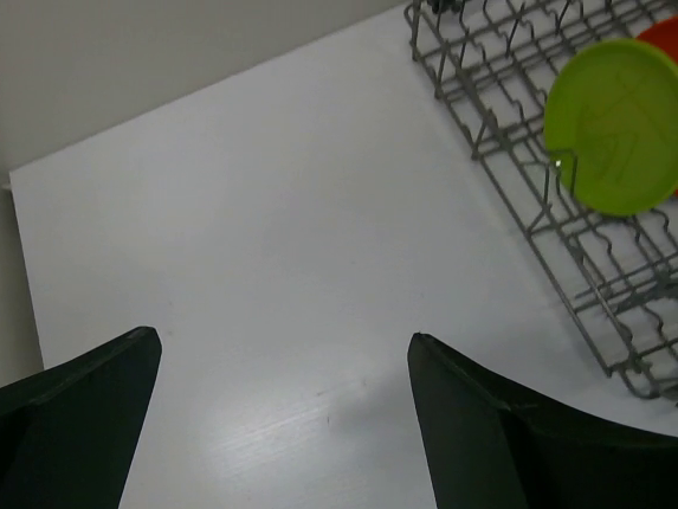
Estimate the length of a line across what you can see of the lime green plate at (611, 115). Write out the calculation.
Real span: about 14.7 cm
Edge pixels: (611, 42), (611, 214)
Span in pixels = 214 - 42 = 172 px
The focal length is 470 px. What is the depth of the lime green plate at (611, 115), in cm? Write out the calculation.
Distance from the camera = focal length * real span / span in pixels = 470 * 14.7 / 172 = 40.2 cm
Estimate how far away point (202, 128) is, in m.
0.562
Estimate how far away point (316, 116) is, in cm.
54.0
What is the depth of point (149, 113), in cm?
58.0
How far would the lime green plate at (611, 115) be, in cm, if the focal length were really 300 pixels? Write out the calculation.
Distance from the camera = focal length * real span / span in pixels = 300 * 14.7 / 172 = 25.6 cm
